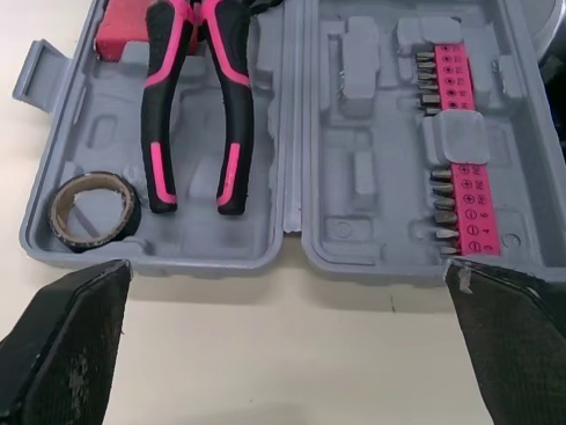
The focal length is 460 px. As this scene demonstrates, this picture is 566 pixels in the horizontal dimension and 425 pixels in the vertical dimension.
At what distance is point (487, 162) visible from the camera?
217 mm

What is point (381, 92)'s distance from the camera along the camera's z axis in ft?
0.832

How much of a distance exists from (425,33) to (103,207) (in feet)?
0.633

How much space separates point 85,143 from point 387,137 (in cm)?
15.8

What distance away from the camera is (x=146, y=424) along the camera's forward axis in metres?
0.179

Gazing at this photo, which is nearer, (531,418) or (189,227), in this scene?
(531,418)

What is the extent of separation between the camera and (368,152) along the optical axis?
226 mm

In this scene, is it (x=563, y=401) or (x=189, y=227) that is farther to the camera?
(x=189, y=227)

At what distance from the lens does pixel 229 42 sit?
0.670 ft

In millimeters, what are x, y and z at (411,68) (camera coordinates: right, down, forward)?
(69, -78, 255)

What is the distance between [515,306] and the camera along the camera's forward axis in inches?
3.06

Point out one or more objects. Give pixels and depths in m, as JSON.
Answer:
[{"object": "pink tape measure", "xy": [123, 33], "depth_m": 0.255}, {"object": "dark tape roll", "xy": [95, 210], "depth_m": 0.213}]

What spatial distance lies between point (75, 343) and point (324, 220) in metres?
0.155

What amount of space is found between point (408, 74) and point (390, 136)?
0.038 metres

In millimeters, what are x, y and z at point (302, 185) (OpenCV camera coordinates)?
(9, -12, 208)

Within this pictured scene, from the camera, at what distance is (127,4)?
26.7 centimetres

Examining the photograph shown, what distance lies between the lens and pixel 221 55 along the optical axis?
0.665ft

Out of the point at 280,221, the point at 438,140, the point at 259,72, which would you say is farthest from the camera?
the point at 259,72
